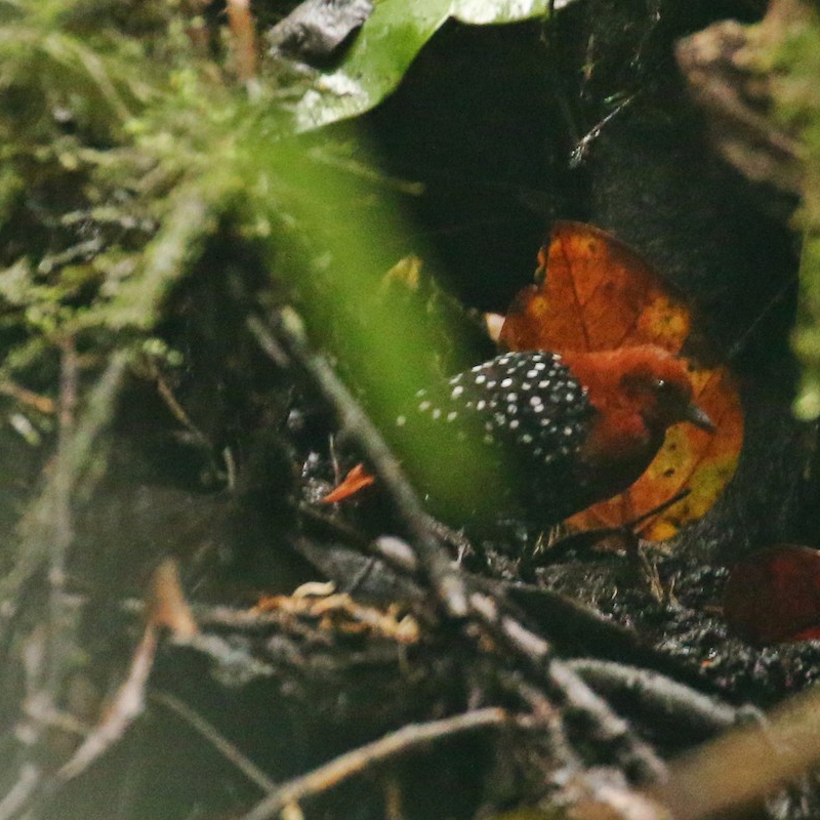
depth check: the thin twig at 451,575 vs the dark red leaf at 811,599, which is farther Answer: the dark red leaf
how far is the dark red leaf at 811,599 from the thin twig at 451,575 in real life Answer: 178 mm
